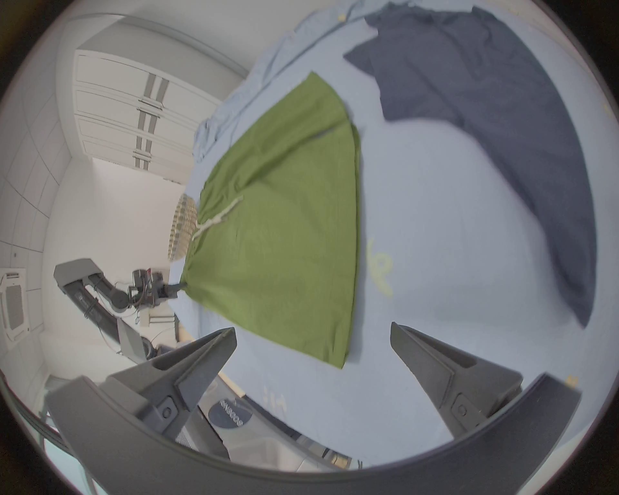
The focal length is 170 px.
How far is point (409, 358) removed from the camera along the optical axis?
67 millimetres

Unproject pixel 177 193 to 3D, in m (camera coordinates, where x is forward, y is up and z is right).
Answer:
(2.118, 0.844, -2.056)

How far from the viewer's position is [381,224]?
14.4cm

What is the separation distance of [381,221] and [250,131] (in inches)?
17.41

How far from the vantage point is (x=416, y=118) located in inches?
4.99

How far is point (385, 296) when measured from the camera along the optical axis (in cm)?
13.1

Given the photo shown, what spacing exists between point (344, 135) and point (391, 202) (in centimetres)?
11.1

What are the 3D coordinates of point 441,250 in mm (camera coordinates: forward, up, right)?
(108, -2, 103)

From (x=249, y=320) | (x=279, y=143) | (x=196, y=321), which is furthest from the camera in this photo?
(x=196, y=321)

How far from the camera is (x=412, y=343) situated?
67 mm

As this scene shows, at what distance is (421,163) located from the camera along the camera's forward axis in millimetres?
125

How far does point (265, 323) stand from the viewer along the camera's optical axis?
8.01 inches

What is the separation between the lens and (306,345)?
161mm

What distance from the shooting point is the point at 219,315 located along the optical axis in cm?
32.5

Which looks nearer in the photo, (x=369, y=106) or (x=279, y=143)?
(x=369, y=106)

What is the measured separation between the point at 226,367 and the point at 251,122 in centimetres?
65.5

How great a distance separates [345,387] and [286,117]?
1.435 ft

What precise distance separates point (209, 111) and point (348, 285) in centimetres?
165.8

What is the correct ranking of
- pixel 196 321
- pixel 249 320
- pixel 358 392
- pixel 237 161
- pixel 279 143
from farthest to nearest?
pixel 196 321 > pixel 237 161 > pixel 279 143 > pixel 249 320 > pixel 358 392

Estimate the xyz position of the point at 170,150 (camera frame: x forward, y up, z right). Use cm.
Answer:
(131.1, 105.7, -149.5)

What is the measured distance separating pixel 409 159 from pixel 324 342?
7.71 inches

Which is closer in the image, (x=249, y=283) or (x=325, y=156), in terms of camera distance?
(x=325, y=156)
